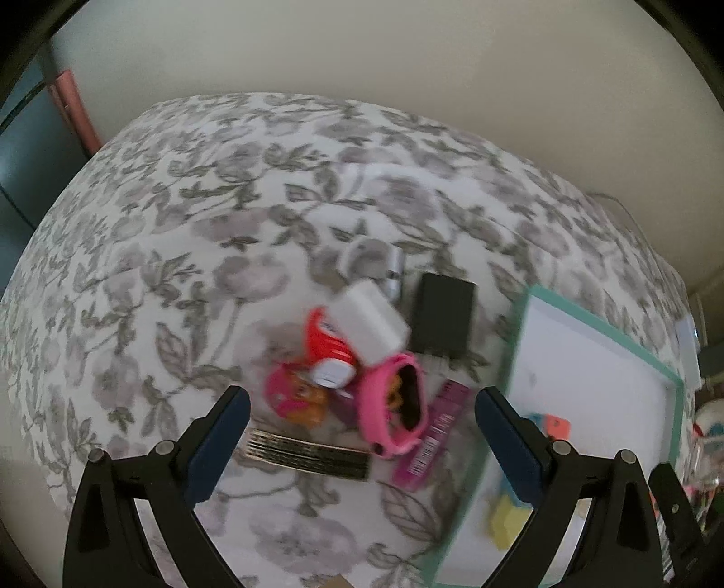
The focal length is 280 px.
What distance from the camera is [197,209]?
25.0 cm

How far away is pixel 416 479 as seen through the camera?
0.505 feet

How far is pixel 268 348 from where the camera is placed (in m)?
0.195

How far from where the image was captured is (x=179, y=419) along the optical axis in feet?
0.551

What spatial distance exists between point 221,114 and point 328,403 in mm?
483

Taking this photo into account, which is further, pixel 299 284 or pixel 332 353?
pixel 299 284

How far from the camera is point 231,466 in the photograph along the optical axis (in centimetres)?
15.9

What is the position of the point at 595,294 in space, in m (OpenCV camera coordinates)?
(0.251, -0.017, 0.219)

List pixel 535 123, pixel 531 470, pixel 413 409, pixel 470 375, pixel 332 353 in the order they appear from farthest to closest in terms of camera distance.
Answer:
pixel 535 123 → pixel 470 375 → pixel 413 409 → pixel 332 353 → pixel 531 470

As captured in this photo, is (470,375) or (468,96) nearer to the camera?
(470,375)

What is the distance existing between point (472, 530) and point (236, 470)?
17.4 cm

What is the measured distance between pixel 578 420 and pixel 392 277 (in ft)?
0.663

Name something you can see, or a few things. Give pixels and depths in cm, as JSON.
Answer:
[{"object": "patterned strip", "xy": [307, 456], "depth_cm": 15.7}, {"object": "pink watch", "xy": [398, 406], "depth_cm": 17.8}, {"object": "white charger block", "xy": [371, 321], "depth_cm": 14.8}, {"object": "black adapter", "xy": [445, 317], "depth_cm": 17.9}, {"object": "red bottle", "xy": [328, 348], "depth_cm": 14.9}, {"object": "purple bar", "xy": [431, 433], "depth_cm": 16.5}]

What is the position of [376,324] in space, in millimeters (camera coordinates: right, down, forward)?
(8, 8, 148)

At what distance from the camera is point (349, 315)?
149 millimetres

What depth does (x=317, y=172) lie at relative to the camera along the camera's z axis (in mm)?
265

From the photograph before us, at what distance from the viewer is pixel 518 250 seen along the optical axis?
22.9 centimetres

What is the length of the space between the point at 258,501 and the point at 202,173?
1.154 feet
